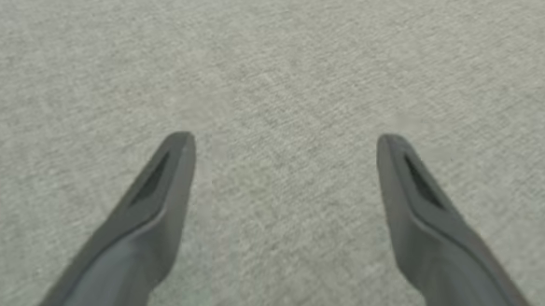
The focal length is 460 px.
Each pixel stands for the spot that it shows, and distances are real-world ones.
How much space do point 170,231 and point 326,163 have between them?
0.062 m

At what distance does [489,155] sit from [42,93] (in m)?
0.145

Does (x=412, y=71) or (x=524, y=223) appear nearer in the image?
(x=524, y=223)

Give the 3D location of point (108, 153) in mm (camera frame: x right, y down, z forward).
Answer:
(-47, 0, 131)

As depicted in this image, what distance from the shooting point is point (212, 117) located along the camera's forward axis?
0.476 feet

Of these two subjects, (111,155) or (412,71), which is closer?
(111,155)

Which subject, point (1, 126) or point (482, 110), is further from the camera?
point (482, 110)

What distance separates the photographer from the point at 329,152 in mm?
139

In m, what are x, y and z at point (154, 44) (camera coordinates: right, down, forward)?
(-0.045, -0.042, 0.173)

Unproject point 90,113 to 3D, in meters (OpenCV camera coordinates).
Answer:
(-0.057, -0.013, 0.142)

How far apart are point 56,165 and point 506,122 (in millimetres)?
145

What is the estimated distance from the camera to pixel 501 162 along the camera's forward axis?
0.144 metres

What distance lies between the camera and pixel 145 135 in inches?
5.41

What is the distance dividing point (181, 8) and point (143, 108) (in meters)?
0.069

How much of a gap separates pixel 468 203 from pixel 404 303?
1.54 inches

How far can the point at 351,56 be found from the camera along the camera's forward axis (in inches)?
7.00

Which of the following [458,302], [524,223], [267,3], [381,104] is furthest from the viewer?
[267,3]

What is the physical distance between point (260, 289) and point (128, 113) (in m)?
0.072

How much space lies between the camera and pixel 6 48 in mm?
164

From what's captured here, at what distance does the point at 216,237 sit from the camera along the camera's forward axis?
0.115 m

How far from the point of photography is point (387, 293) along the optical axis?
0.109m

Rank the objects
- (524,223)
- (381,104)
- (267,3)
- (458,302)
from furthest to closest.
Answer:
(267,3)
(381,104)
(524,223)
(458,302)

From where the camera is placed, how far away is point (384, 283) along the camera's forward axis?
0.363 feet
